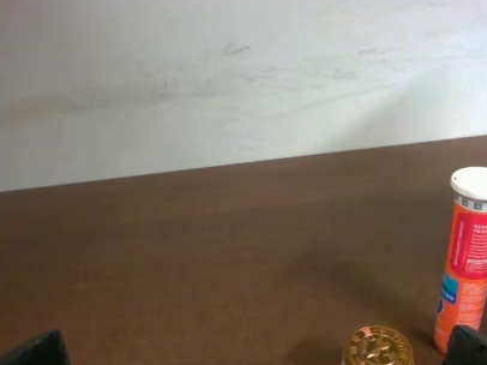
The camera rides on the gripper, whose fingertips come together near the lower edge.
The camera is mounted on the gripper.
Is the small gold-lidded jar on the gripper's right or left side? right
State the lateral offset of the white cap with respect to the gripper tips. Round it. right by 13 centimeters
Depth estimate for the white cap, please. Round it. 22 centimeters
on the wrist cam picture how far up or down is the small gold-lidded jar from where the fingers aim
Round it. down by 10 centimeters
